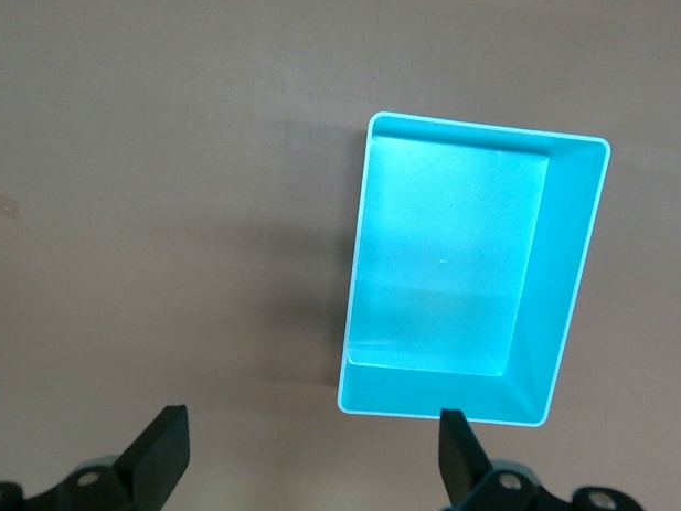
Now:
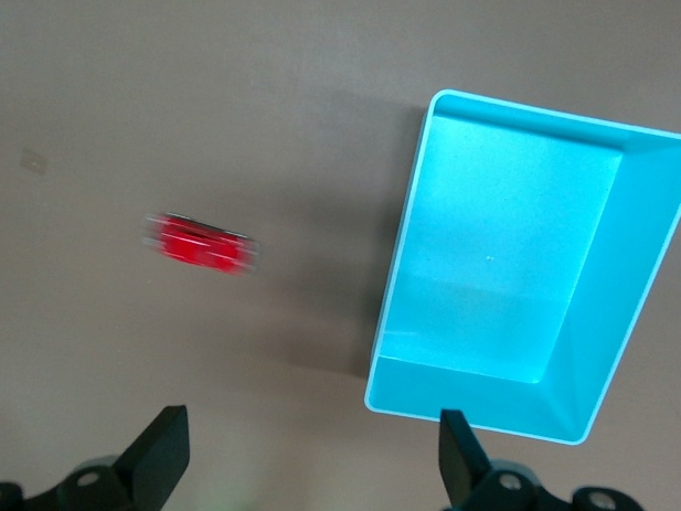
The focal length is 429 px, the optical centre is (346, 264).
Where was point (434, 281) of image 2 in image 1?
[394, 288]
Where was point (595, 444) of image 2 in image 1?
[562, 429]
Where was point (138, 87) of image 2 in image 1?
[103, 131]
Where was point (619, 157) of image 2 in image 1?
[546, 161]
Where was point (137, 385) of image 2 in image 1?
[118, 416]
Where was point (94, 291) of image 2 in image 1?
[70, 327]
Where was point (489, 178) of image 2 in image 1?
[433, 188]
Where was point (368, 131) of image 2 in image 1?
[319, 155]
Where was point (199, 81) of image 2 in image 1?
[160, 121]
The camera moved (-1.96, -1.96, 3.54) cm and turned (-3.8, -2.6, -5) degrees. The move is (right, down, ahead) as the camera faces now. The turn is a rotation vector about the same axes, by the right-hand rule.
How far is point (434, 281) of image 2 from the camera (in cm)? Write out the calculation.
Match in image 1: (394, 288)
Lens distortion: small
Without the rotation = (394, 288) rotated by (3.8, 2.6, 5) degrees = (413, 265)
Shift in x = 413 - 434 = -21 px
Pixels from centre = 413 - 346 = 67 px
Depth = (focal length * move right - pixels from centre * move ahead) / shift = (429 * (-1.96) - 67 * 3.54) / (-21) = (-840.84 - 237.18) / (-21) = -1078.02 / (-21) = 51.3 cm
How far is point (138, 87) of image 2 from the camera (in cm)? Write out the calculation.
Match in image 1: (103, 131)
Lens distortion: small
Without the rotation = (103, 131) rotated by (3.8, 2.6, 5) degrees = (136, 83)
Shift in y = 83 - 87 = -4 px, too small to triangulate
Estimated depth ~ 45.8 cm
